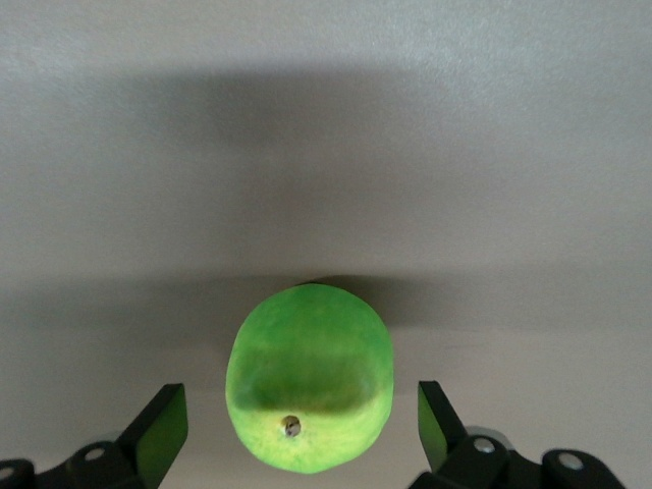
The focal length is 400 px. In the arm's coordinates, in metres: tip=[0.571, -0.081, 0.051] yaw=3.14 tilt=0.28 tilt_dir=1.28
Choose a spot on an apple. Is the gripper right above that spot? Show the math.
Apple: pixel (311, 375)
Spot straight below the gripper: (302, 389)
Error right in the image ≈ 0.004 m
Error up in the image ≈ 0.012 m
Image right, in the arm's axes = (cos(yaw), sin(yaw)) = (cos(3.14), sin(3.14)) = (-1.000, 0.002)
Image up, in the arm's axes = (-sin(yaw), cos(yaw)) = (-0.002, -1.000)
Move = error right * image right + error up * image up = 0.004 * (-1.000, 0.002) + 0.012 * (-0.002, -1.000) = (-0.004, -0.012) m
New position = tip + move = (0.571, -0.081) + (-0.004, -0.012) = (0.567, -0.093) m
Length of the move = sqrt((-0.004)^2 + (-0.012)^2) = 0.013 m
Lined up (within 0.02 m)? 0.013 < 0.02, so yes
